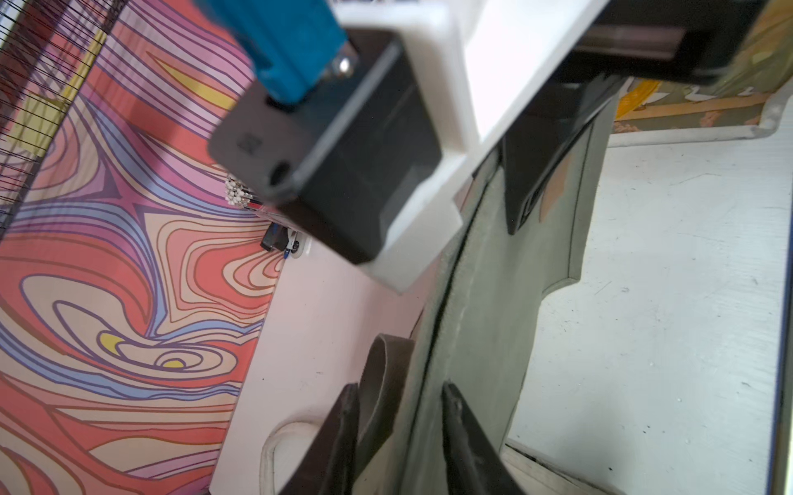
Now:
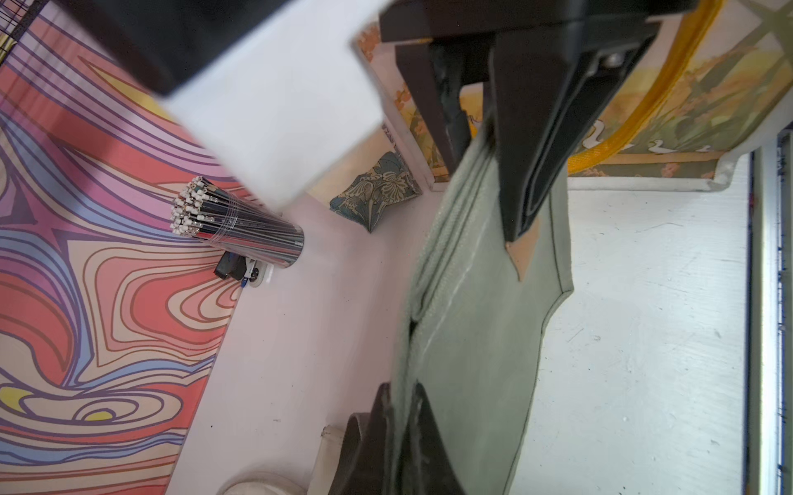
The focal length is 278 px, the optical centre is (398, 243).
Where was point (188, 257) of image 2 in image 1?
[238, 231]
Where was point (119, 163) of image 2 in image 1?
[181, 146]
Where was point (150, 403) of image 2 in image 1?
[212, 357]
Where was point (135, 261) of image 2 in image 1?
[196, 233]
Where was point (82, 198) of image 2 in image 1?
[154, 177]
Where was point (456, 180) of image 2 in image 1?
moved
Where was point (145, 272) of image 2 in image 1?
[204, 243]
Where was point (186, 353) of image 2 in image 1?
[240, 316]
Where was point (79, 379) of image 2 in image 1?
[158, 331]
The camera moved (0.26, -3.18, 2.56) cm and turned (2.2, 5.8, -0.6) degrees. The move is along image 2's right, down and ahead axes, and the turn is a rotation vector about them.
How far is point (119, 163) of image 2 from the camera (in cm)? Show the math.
Same point in image 1: (181, 146)
Lens distortion: small
Corrected for the turn = (181, 146) rotated by (-2.2, -5.8, 0.6) degrees = (136, 147)
Parallax in x = 136 - 119 = 17 px
Pixels from centre = 136 - 398 = -262 px
Depth = (focal length · move right - pixels from centre · move ahead) / parallax = (278 · 0.26 - (-262) · 2.56) / 17 = (72.28 - (-670.72)) / 17 = 743 / 17 = 43.7 cm
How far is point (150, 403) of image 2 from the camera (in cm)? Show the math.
Same point in image 1: (212, 357)
Lens distortion: small, but non-square pixels can throw off triangulation
Depth by eye ≈ 49.6 cm
